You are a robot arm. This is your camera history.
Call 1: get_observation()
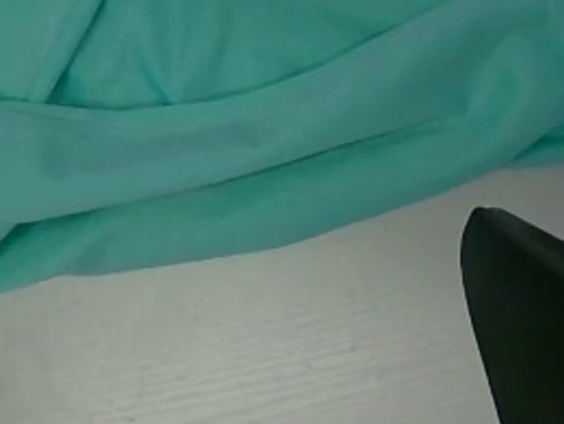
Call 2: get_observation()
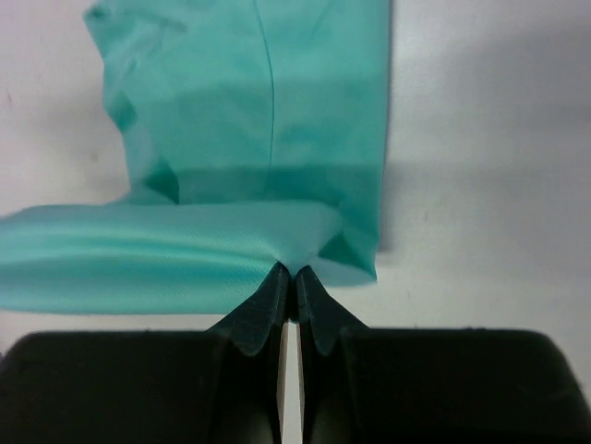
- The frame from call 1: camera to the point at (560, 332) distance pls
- 0.111 metres
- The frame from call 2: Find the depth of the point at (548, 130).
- 0.207 metres
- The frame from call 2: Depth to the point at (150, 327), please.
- 0.409 metres
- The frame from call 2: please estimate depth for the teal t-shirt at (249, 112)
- 0.272 metres
